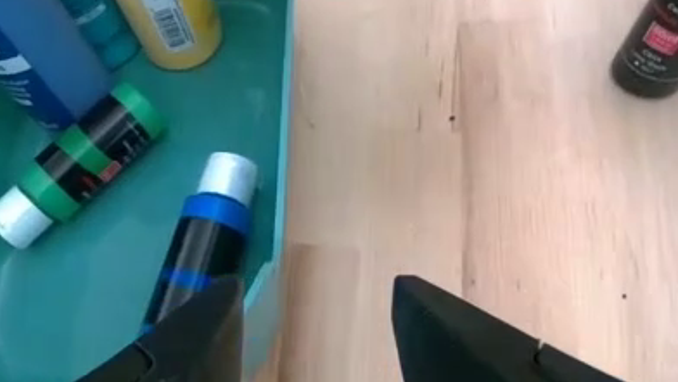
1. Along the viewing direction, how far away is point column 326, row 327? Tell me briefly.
The camera is 257 mm from point column 326, row 327.
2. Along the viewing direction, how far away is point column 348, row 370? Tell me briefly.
The camera is 248 mm from point column 348, row 370.
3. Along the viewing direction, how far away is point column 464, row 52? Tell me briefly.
The camera is 319 mm from point column 464, row 52.
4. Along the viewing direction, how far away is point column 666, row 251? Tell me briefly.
The camera is 264 mm from point column 666, row 251.
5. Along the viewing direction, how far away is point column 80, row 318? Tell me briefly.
The camera is 260 mm from point column 80, row 318.
